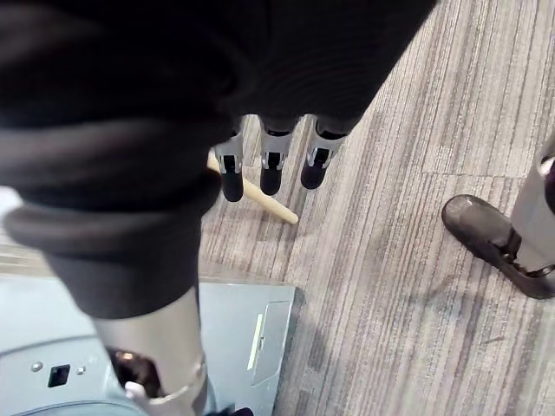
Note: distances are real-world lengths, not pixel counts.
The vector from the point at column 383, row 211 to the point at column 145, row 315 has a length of 51.9 centimeters.
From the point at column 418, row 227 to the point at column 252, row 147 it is 44.7 centimeters.
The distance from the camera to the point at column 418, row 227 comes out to 47.7 centimeters.
